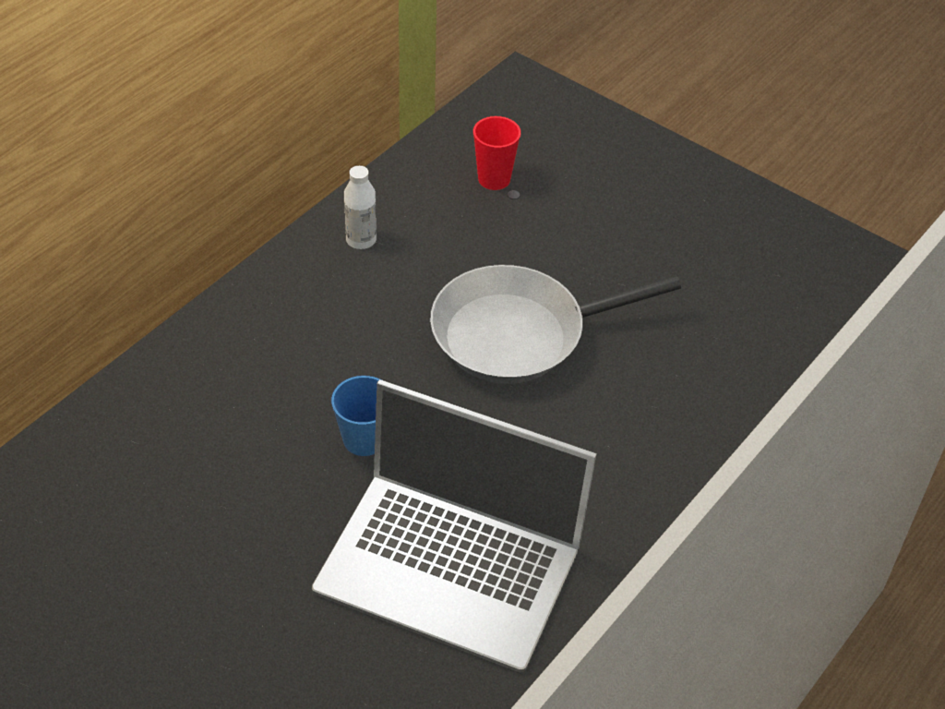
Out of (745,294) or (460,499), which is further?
(745,294)

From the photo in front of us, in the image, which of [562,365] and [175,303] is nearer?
[562,365]

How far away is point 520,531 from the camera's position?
2161mm

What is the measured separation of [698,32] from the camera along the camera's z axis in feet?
14.608

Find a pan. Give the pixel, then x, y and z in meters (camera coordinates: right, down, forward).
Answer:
[517, 320], at (0.072, -0.054, 2.443)

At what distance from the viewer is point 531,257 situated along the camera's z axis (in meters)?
2.546

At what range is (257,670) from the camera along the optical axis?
201.3cm

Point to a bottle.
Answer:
(360, 210)

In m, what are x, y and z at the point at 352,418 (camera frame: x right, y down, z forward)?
(-0.180, 0.097, 2.281)

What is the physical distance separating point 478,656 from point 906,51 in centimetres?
299.5

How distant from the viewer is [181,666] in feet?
6.608

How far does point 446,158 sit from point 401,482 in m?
0.740

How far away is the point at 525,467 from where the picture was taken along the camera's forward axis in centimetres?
207.5

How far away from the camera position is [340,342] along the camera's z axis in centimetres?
240.6

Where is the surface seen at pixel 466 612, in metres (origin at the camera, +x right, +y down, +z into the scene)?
(-0.008, 0.352, 2.069)

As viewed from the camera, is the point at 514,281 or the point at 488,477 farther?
the point at 514,281

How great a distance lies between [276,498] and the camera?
7.220 feet

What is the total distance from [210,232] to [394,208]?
49.6 centimetres

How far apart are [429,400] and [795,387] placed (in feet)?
1.933
